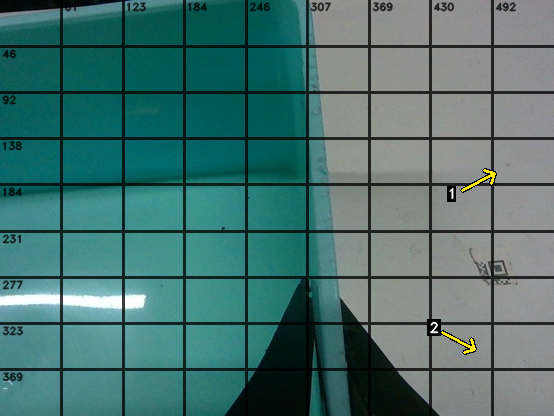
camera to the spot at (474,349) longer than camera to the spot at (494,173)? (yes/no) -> no
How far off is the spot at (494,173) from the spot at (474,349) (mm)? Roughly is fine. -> 96
